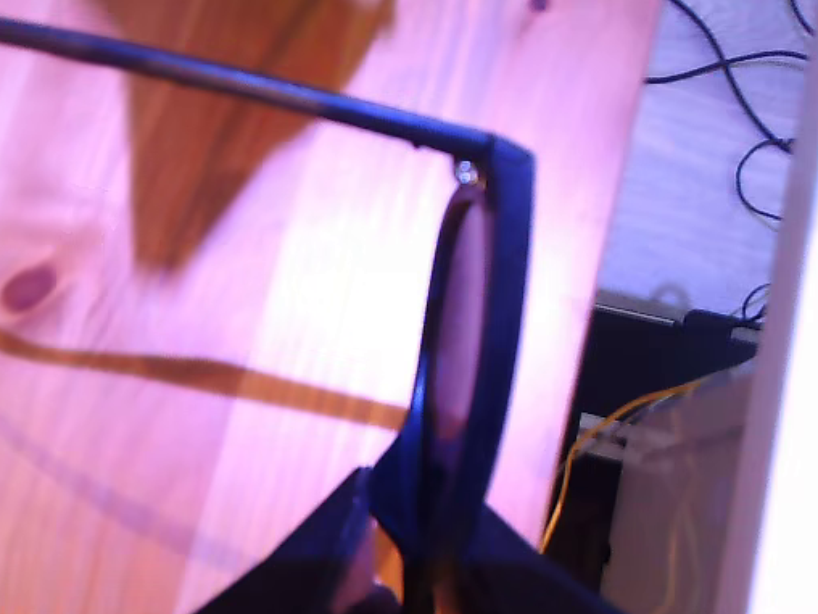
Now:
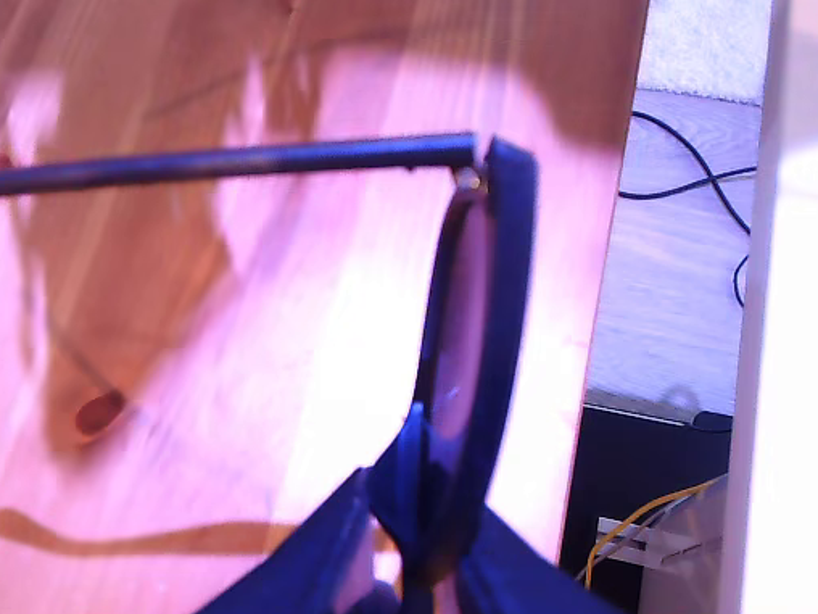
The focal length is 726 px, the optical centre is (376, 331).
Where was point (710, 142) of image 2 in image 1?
[726, 23]
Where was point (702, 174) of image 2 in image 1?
[714, 58]
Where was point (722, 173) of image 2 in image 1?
[735, 57]
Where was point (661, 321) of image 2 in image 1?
[658, 216]
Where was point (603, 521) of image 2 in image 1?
[584, 417]
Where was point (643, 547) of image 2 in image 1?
[624, 443]
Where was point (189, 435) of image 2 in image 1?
[135, 318]
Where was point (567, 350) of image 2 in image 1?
[579, 229]
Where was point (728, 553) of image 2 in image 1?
[747, 462]
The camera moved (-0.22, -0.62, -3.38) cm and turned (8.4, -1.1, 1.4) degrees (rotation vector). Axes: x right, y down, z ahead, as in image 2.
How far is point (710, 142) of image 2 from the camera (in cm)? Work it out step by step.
Same point in image 1: (726, 23)
Lens distortion: small
Without the rotation = (726, 23) rotated by (-8.4, 1.1, -1.4) degrees = (719, 132)
Shift in y = 132 - 142 = -10 px
Pixels from centre = 132 - 331 = -199 px
Depth = (focal length × move down - pixels from centre × move ahead) / shift = (726 × (-0.62) - (-199) × (-3.38)) / (-10) = (-450.12 - 672.62) / (-10) = -1122.74 / (-10) = 112.3 cm
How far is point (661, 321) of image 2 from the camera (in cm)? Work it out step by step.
Same point in image 1: (658, 216)
Lens distortion: small
Without the rotation = (658, 216) rotated by (-8.4, 1.1, -1.4) degrees = (669, 316)
Shift in x = 669 - 661 = 8 px, too small to triangulate
Depth ≈ 105.7 cm
